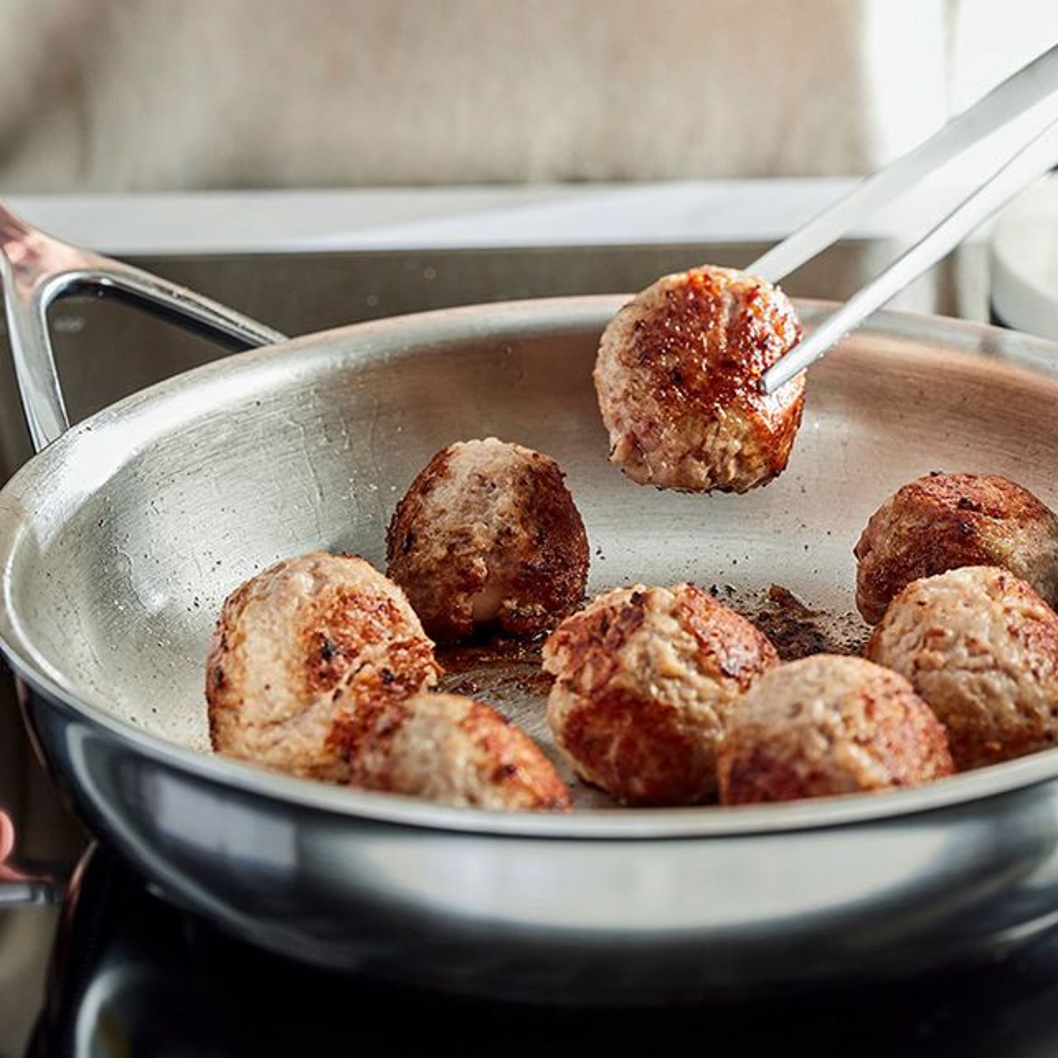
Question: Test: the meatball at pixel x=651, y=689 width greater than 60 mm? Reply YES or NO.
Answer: NO.

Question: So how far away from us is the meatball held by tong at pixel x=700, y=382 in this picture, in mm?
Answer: Around 595 mm.

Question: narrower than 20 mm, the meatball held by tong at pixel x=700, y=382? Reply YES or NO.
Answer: NO.

